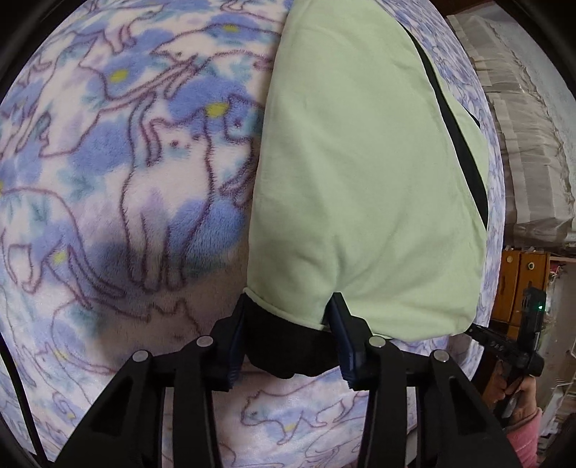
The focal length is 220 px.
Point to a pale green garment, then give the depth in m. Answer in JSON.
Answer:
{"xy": [360, 162], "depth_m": 0.122}

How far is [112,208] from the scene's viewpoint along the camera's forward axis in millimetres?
95

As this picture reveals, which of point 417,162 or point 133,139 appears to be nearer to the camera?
point 133,139

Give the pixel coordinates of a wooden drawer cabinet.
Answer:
(522, 273)

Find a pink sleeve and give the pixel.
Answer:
[522, 432]

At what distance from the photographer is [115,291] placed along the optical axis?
0.10 meters

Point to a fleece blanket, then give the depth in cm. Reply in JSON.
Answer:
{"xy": [144, 180], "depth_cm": 10.2}

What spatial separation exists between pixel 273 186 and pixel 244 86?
0.279ft

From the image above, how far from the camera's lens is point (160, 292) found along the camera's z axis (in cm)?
11.1

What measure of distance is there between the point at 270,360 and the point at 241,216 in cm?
8.5

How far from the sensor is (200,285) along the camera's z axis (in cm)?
12.2

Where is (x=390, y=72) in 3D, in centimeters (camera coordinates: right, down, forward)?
(9.1, -15.1, 13.6)

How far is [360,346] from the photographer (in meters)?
0.07

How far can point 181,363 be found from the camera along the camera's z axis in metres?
0.06

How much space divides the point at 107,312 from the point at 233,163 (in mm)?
120

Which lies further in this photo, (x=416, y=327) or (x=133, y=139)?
(x=416, y=327)

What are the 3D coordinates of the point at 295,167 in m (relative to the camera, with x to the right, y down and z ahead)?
(0.004, -0.038, 0.107)

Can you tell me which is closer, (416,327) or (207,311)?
(207,311)

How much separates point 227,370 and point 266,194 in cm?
8.3

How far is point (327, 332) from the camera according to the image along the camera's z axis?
105 millimetres

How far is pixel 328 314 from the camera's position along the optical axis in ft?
0.35
